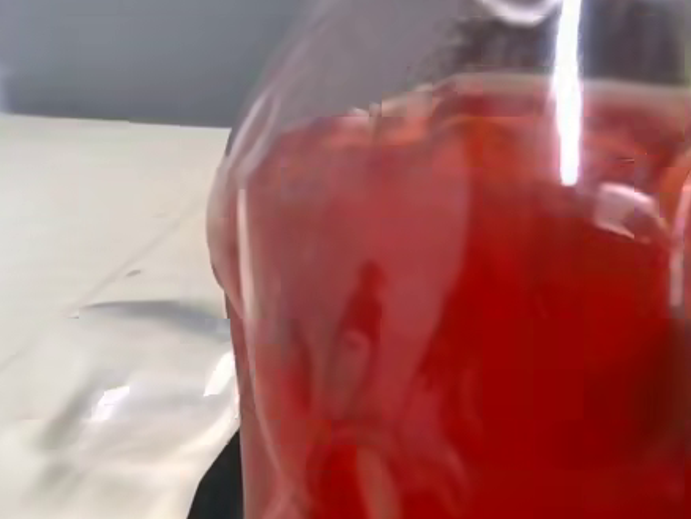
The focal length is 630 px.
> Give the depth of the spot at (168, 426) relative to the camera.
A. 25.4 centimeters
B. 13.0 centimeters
A.
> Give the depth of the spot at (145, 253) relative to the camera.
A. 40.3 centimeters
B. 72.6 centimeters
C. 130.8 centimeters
A.
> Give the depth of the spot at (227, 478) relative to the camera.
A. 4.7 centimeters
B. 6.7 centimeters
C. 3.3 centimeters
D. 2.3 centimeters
B.
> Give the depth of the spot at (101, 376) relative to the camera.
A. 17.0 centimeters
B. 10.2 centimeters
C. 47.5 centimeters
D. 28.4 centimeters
D.
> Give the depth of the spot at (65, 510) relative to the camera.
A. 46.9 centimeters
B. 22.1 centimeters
B.
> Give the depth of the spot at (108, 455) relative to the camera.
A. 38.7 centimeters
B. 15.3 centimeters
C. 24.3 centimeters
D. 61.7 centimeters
C.
